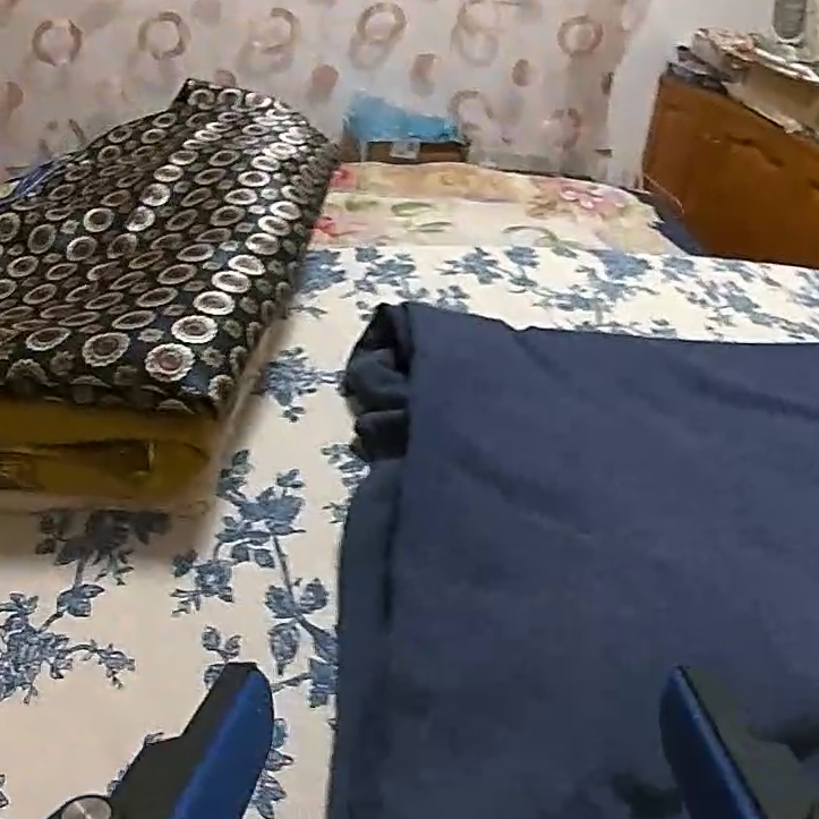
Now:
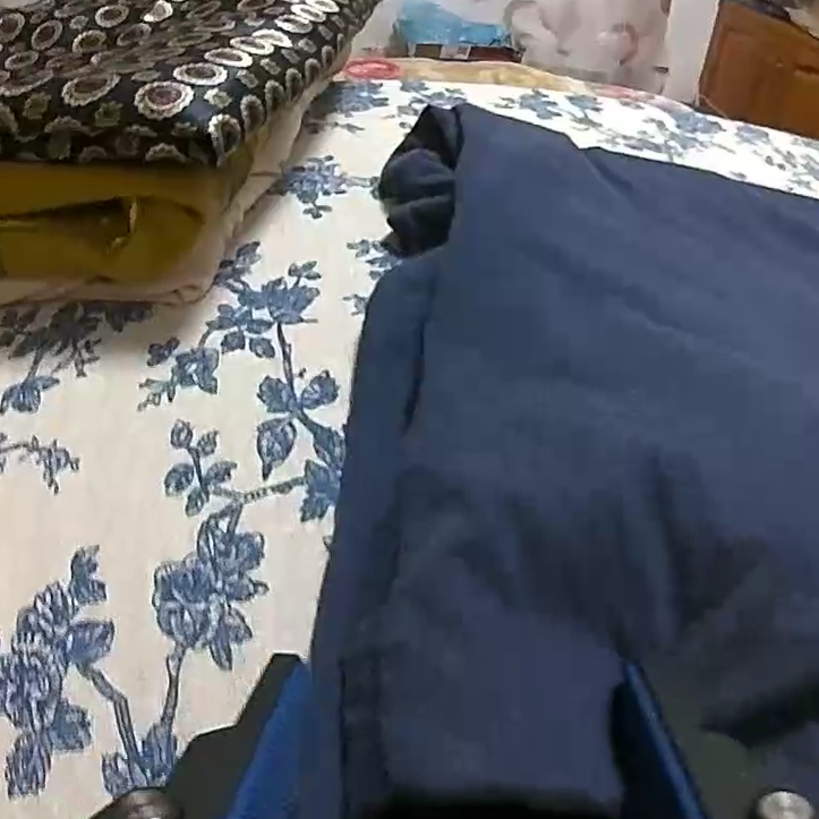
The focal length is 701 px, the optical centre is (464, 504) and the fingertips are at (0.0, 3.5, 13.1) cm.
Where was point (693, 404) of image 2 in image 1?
[617, 578]
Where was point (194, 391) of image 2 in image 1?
[215, 600]
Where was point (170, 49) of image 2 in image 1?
[163, 288]
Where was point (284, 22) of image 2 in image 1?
[255, 242]
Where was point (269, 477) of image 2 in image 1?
[283, 673]
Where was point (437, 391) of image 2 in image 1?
[406, 591]
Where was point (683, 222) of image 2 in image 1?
[606, 395]
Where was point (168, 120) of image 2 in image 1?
[175, 383]
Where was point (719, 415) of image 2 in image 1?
[638, 585]
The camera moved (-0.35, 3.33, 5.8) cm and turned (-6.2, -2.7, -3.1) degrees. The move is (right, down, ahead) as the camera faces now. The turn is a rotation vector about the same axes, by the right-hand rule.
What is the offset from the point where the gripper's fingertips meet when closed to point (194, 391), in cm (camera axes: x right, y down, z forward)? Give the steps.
In image 1: (215, 600)
Lens distortion: too large to triangulate
Depth by eye ≈ 17.4 cm
Right of the camera ≈ -7.2 cm
Down from the camera ≈ -3.0 cm
From the fingertips = (right, down, depth) − fingertips = (-7.2, -3.0, 17.4) − (0.0, 3.5, 13.1) = (-7.2, -6.5, 4.3) cm
Between the fingers? no
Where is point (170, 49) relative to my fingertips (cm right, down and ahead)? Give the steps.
In image 1: (163, 288)
Lens distortion: too large to triangulate
Depth by eye ≈ 17.5 cm
Right of the camera ≈ -9.4 cm
Down from the camera ≈ -14.6 cm
From the fingertips = (right, down, depth) − fingertips = (-9.4, -14.6, 17.5) − (0.0, 3.5, 13.1) = (-9.4, -18.1, 4.4) cm
Between the fingers? no
